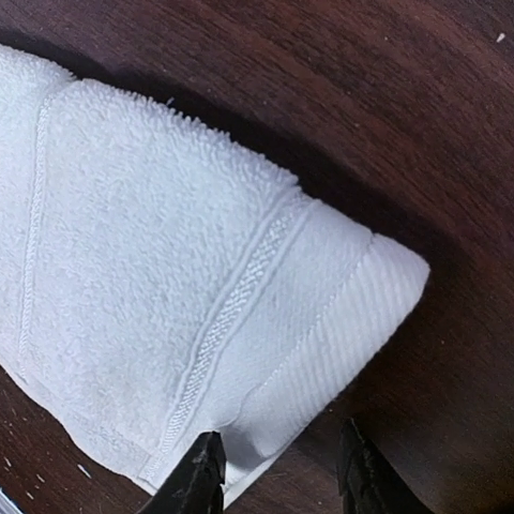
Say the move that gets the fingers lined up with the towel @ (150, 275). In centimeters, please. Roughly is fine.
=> Left: 3 centimetres / up: 5 centimetres.
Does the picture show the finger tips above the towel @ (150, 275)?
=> No.
